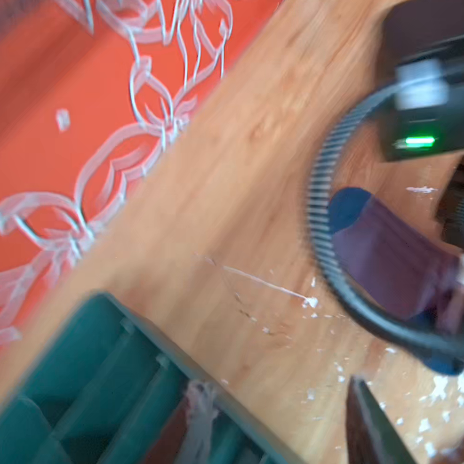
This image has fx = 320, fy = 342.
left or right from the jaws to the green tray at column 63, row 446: left
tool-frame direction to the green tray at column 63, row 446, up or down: down
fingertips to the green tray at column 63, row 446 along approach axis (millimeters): 108
